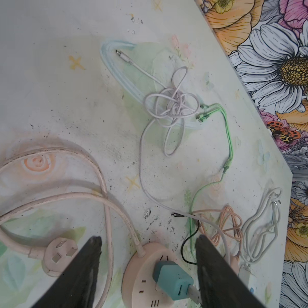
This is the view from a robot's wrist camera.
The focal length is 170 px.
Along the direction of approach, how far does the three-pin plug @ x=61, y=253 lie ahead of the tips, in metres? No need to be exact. The three-pin plug @ x=61, y=253: 0.06 metres.
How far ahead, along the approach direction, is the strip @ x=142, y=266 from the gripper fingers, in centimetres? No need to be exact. Roughly 9 centimetres ahead of the tips.
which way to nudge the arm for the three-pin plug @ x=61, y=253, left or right Should be left.
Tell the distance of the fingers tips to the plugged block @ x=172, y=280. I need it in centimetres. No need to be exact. 19 centimetres from the fingertips.
